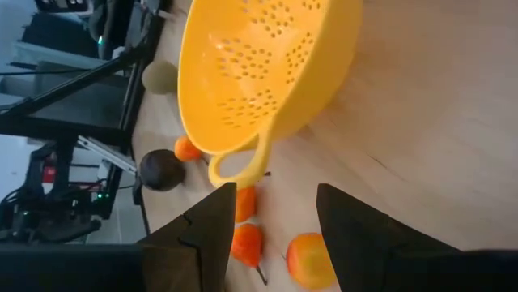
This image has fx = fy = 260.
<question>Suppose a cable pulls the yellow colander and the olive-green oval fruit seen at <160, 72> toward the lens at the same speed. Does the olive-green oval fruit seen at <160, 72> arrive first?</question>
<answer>No</answer>
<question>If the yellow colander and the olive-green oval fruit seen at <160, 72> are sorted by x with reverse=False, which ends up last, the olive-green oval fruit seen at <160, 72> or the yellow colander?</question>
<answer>The yellow colander</answer>
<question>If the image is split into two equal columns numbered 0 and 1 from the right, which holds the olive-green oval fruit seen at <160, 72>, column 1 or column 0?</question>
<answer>Column 1</answer>
